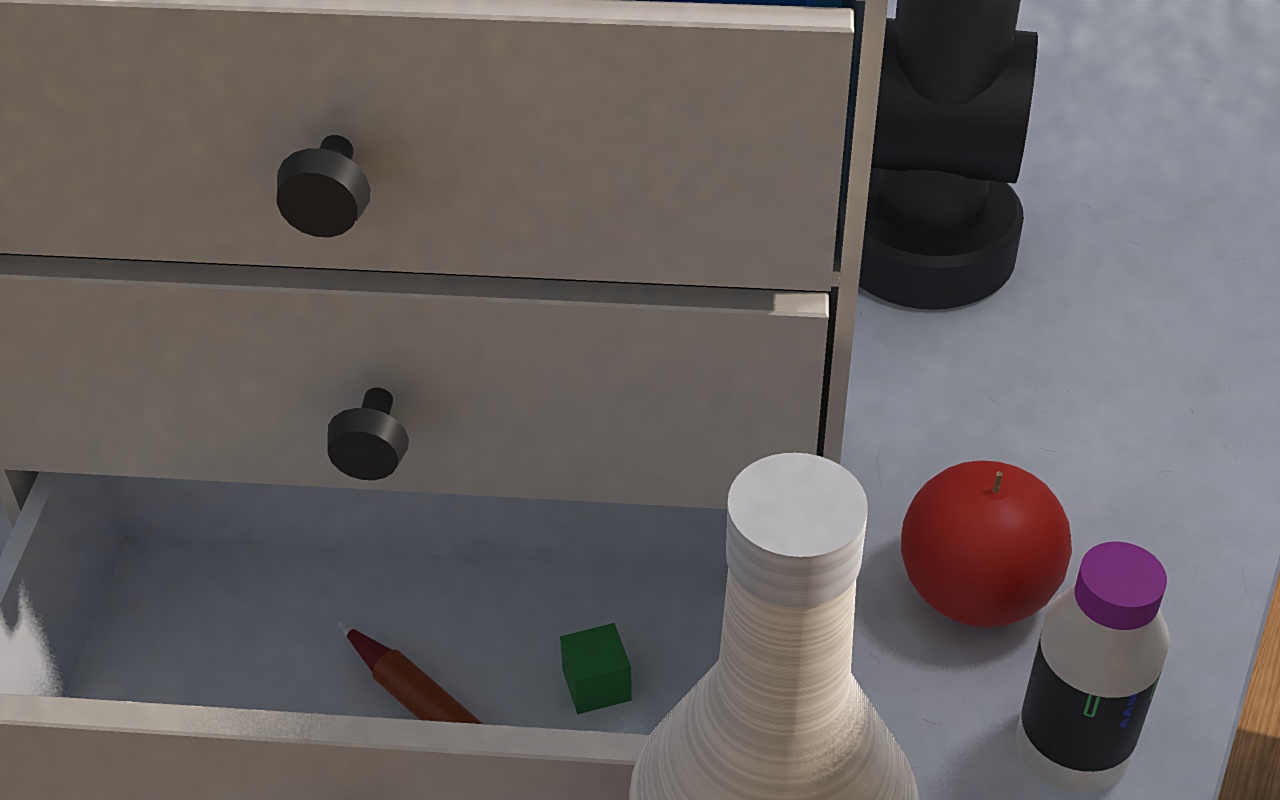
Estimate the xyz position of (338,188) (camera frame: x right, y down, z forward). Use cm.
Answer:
(-8.7, -6.1, 48.9)

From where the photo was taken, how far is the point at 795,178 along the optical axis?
507 millimetres

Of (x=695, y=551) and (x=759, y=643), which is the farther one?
(x=695, y=551)

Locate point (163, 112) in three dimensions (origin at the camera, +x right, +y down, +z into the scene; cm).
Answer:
(-14.3, -8.6, 51.0)

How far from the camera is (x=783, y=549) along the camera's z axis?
0.355 metres

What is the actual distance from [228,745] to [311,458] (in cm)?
10.8

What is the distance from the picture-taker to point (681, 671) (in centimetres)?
69.1

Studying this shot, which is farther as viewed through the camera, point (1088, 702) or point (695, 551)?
point (695, 551)

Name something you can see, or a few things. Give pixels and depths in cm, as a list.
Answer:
- bottle [1095, 670]: 60.8 cm

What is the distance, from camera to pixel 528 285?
21.90 inches

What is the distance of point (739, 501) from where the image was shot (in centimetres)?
36.5

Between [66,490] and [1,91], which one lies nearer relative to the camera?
[1,91]

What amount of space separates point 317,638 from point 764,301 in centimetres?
26.8

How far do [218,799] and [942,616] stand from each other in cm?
30.9

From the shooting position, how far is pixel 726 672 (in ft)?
1.302

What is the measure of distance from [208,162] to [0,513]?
31.8cm

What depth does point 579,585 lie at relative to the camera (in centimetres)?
72.3

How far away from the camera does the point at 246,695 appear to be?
685 millimetres
